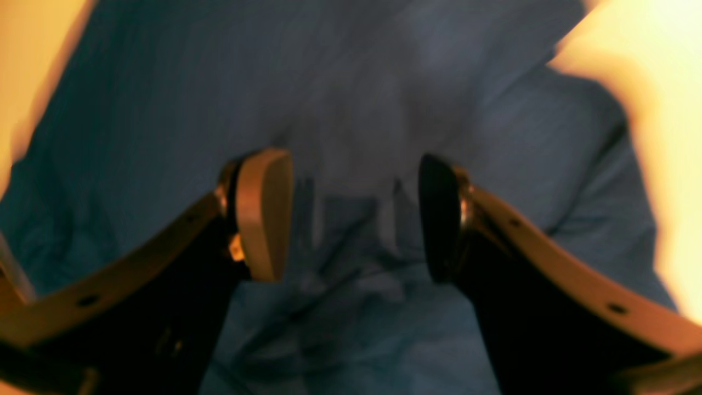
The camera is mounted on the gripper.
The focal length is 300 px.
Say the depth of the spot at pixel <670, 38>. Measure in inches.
Its depth is about 6.0 inches.
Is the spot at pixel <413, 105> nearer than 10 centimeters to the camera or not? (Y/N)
N
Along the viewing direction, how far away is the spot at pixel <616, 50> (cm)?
The spot at pixel <616, 50> sits about 15.7 centimeters away.
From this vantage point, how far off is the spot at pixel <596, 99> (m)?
0.160 meters or so.
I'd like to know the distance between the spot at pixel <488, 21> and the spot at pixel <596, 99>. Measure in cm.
Around 7.2 centimeters, point to point.
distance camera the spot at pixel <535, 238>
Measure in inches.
Close to 2.7 inches.
